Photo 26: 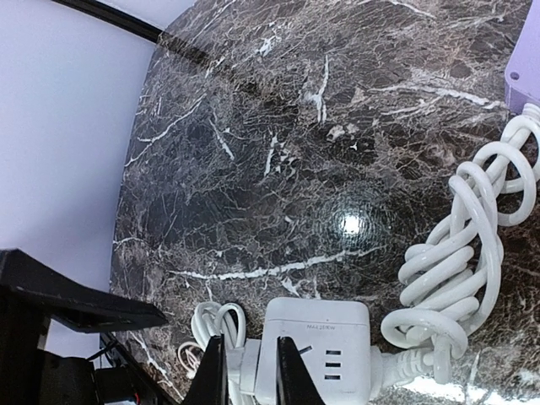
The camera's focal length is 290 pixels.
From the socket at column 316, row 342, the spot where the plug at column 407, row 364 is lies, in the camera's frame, 0.049 m right, 0.017 m down and 0.006 m back.
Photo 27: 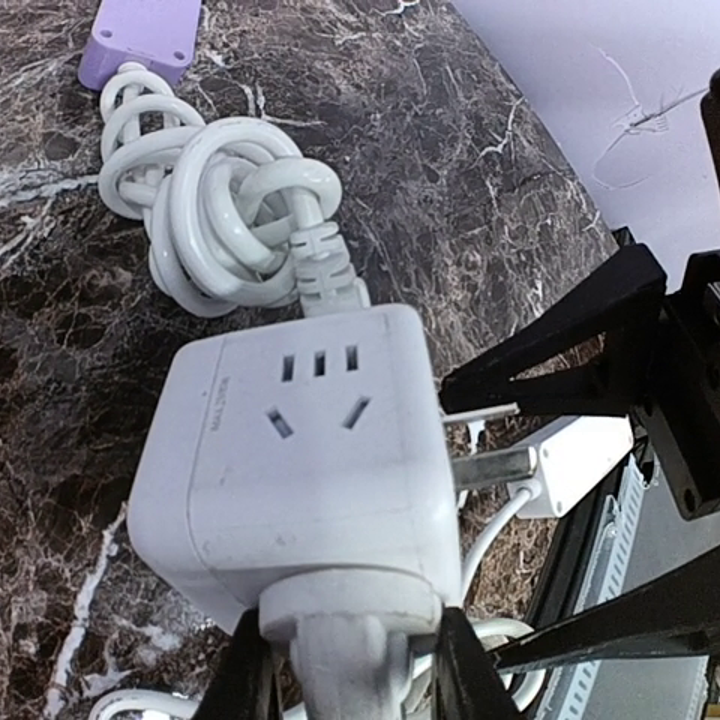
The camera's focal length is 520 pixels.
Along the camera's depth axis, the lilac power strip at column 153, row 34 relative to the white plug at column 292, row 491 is farther.
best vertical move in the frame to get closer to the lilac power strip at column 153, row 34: up
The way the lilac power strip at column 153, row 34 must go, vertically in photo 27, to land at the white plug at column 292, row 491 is down.
